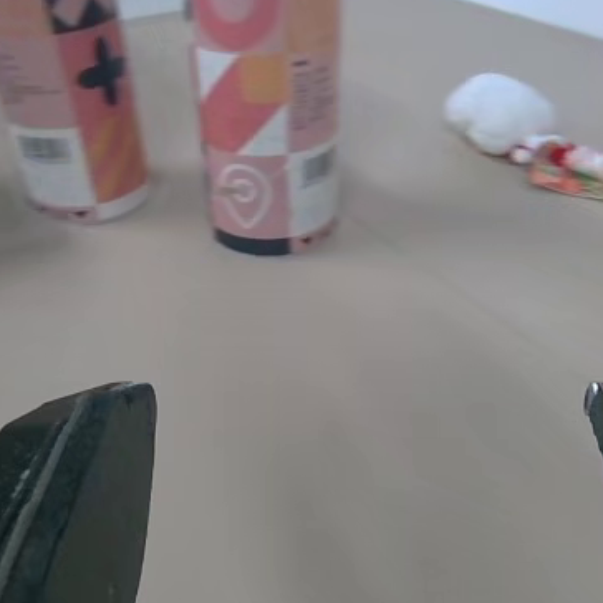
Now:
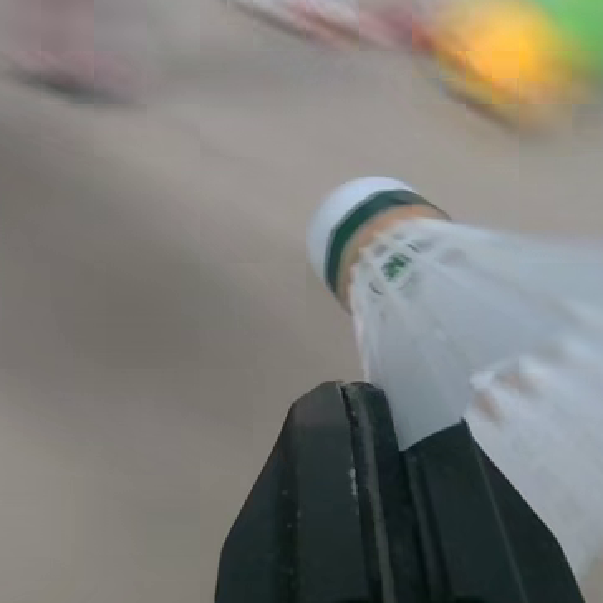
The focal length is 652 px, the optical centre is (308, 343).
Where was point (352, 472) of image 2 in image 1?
on the gripper
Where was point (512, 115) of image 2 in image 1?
out of view
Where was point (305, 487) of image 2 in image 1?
on the gripper
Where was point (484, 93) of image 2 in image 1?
out of view
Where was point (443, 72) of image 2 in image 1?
out of view
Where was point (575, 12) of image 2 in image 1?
out of view
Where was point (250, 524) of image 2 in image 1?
on the gripper
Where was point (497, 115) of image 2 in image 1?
out of view
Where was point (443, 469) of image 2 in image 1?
on the gripper
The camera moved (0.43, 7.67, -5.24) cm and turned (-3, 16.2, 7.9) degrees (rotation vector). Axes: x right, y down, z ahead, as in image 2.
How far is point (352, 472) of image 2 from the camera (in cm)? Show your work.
Match in image 1: it moves with the camera, so can't triangulate
Depth by eye ≈ 6.7 cm
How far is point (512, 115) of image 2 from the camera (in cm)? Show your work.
Match in image 1: out of view, so can't triangulate
Depth by eye ≈ 35.2 cm
